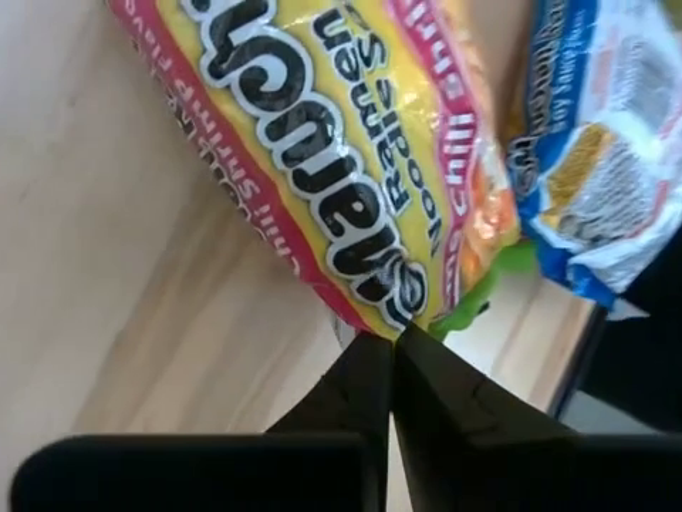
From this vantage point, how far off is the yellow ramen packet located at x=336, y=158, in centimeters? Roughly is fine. 9 centimeters
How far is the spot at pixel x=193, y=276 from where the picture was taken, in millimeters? 138 millimeters
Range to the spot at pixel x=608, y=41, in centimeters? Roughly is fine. 17 centimeters
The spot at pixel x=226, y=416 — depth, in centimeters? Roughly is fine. 15 centimeters
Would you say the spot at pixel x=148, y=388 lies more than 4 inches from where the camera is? yes
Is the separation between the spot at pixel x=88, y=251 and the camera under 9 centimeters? no
